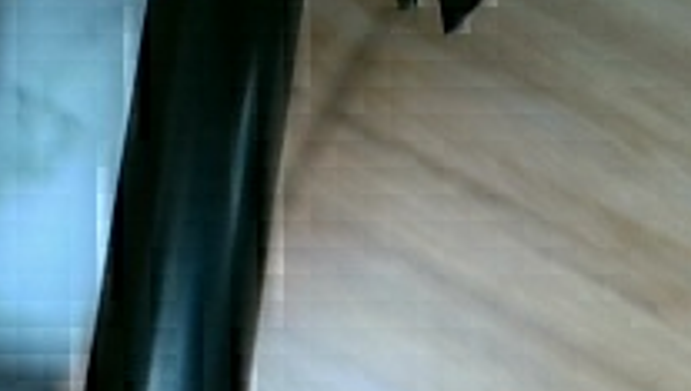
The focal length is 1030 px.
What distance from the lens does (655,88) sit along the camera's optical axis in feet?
0.711

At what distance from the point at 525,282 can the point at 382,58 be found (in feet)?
0.175

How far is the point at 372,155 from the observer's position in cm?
21.0

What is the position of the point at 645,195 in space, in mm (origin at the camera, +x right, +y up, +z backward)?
(60, 0, -214)

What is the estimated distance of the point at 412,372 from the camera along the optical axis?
0.676ft

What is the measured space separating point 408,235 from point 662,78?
2.39 inches

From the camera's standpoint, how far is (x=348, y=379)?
0.205 metres

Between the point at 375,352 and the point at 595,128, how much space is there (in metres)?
0.063

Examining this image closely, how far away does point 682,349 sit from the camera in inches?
8.31

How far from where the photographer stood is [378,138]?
0.691ft

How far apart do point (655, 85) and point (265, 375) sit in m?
0.098

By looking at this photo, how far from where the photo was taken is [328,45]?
0.212 m

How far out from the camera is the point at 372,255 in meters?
0.208

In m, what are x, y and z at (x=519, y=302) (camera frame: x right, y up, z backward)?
(0.034, -0.021, -0.210)

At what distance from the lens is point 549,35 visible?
21.6 cm

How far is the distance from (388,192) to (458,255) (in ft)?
0.061

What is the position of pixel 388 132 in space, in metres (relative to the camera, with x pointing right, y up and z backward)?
(0.009, 0.013, -0.211)

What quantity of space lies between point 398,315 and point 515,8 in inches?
2.65
